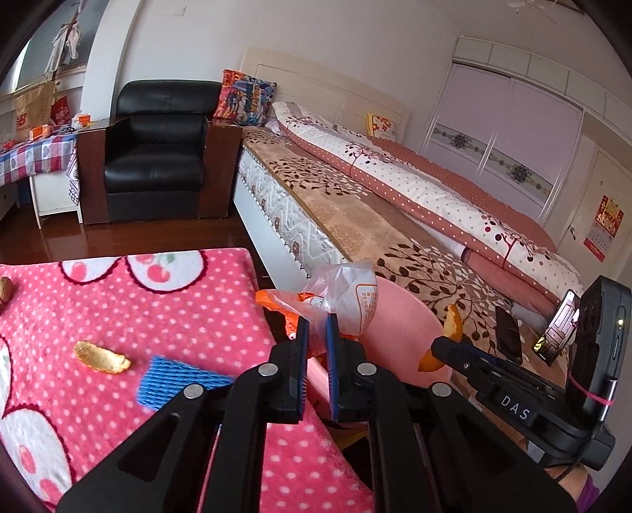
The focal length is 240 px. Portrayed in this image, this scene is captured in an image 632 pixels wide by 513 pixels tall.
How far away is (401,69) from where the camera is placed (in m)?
1.78

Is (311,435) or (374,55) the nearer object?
(311,435)

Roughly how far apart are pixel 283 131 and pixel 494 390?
146.3 cm

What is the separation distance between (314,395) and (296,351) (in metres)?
0.20

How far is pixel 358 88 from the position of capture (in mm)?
1725

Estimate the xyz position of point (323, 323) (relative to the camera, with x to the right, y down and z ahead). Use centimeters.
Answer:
(0.3, 3.2, 12.0)

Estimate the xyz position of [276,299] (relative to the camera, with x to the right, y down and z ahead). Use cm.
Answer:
(-2.3, 2.2, 13.6)

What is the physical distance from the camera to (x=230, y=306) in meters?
0.28

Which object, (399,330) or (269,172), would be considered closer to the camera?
(399,330)

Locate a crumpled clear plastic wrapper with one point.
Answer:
(350, 294)

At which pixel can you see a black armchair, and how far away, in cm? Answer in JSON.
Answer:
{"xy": [157, 154], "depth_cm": 97.4}

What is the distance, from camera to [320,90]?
62.66 inches

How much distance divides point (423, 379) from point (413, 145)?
111.59 inches

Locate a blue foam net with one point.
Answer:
[175,381]

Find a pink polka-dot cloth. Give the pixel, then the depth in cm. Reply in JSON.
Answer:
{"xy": [157, 315], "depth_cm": 23.3}

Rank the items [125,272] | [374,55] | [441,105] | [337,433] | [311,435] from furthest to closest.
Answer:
1. [441,105]
2. [374,55]
3. [337,433]
4. [125,272]
5. [311,435]

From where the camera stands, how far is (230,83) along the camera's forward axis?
3.886 ft

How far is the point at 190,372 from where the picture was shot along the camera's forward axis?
192 mm

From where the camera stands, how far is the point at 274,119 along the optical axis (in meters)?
1.46

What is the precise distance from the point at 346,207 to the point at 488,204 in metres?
1.09

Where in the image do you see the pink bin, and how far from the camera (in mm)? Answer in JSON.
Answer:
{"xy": [399, 327], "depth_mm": 376}

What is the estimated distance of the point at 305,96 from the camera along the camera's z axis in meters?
1.56
